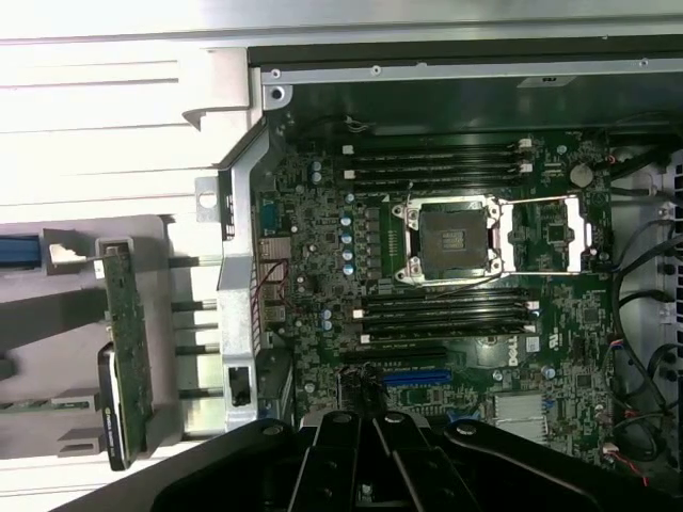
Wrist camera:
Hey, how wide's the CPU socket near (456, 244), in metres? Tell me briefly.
Best guess: 0.068 metres.
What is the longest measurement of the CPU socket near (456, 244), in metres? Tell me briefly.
0.140 metres, roughly.
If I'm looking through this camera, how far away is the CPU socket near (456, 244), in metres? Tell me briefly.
Approximately 0.359 metres.
